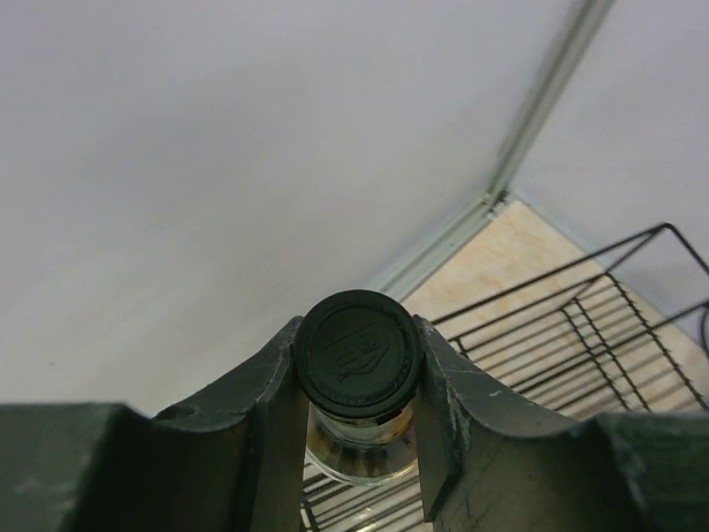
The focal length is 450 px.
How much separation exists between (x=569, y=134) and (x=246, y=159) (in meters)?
0.510

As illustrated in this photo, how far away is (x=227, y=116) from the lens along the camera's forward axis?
0.240 meters

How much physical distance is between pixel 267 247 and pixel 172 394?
190 millimetres

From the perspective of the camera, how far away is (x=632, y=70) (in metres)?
0.503

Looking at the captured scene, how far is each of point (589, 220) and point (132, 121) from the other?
2.175 feet

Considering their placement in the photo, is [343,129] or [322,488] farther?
[322,488]

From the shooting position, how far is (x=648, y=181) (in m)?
0.572

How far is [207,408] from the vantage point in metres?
0.076

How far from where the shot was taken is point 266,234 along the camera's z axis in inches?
14.05

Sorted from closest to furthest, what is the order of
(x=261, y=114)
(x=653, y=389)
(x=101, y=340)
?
(x=261, y=114), (x=101, y=340), (x=653, y=389)

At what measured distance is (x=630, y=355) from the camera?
628 mm

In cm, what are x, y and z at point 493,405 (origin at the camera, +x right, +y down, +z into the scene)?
(2.4, 2.4, 7.6)

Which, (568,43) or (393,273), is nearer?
(568,43)

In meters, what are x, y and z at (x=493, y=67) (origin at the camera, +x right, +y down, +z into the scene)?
(0.137, -0.196, 0.441)

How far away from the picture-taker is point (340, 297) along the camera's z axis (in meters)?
0.118

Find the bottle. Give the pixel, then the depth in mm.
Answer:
(356, 390), 108 mm

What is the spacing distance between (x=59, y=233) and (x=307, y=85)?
156mm

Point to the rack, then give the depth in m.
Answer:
(584,327), 0.641 m

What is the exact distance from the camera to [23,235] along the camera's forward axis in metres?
0.203
